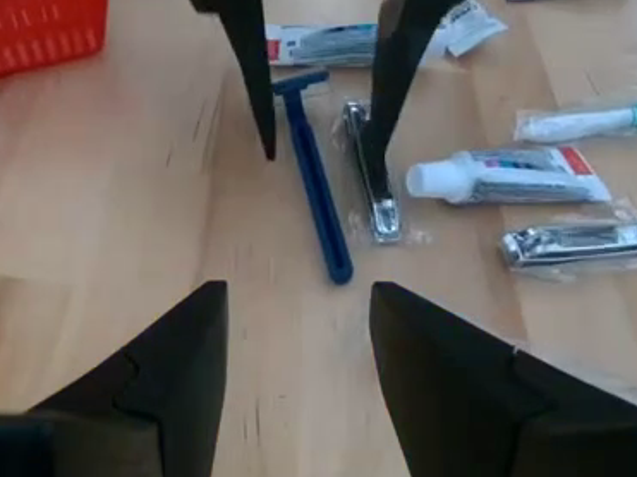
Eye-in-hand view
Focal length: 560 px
How far ahead, along the approach direction, is the toothpaste tube from the gripper fingers? Reply in plain English.
Measured along the approach axis, the fingertips are short of the toothpaste tube by 0.144m.
What's the lateral misalignment of the toothpaste tube relative to the jaws? Reply in plain English.
The TCP must translate sideways to align with the toothpaste tube, by 0.102m right.
State whether the silvery packet appears left or right of the gripper. Reply in plain English.
To center on the silvery packet, the arm must translate right.
Q: how far are the fingertips from the blue razor? Reply in plain English.
The straight-line distance between the gripper tips and the blue razor is 0.158m.
tcp to the silvery packet along the approach axis, how far
Reply in plain English.
The along-axis distance from the fingertips to the silvery packet works out to 0.126m.
